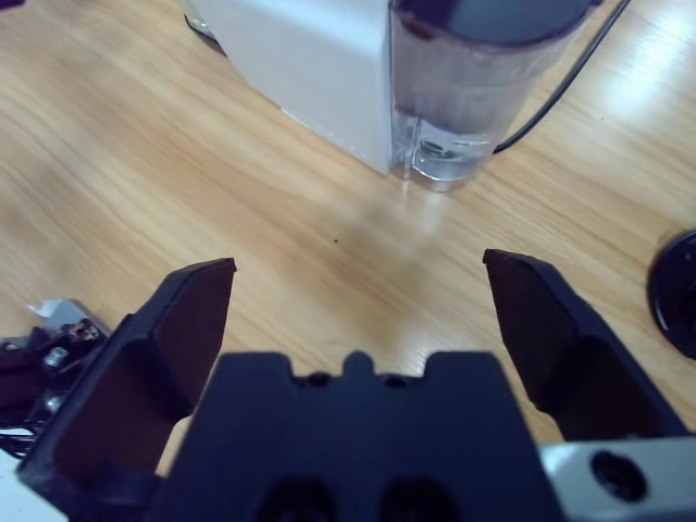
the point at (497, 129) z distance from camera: 198 millimetres
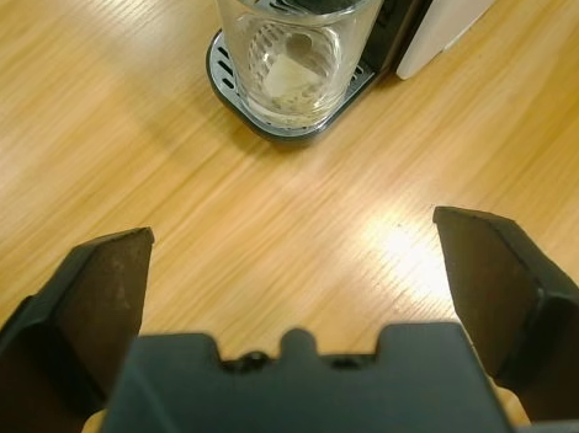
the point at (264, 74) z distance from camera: 169 millimetres
